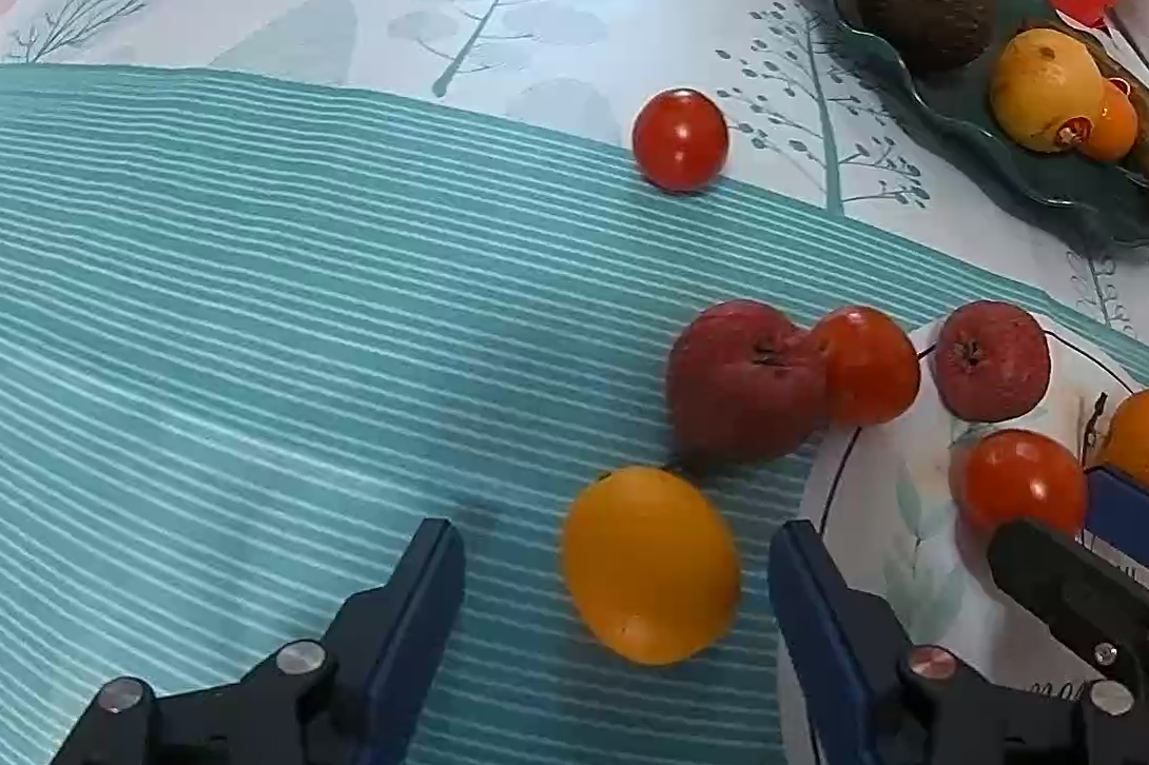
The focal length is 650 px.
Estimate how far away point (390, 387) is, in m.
0.139
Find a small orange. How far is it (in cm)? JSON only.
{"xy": [649, 562], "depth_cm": 10.4}
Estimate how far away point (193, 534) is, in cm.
11.6
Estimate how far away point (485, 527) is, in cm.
12.9
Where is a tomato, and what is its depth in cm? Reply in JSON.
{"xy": [678, 130], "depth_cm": 16.1}
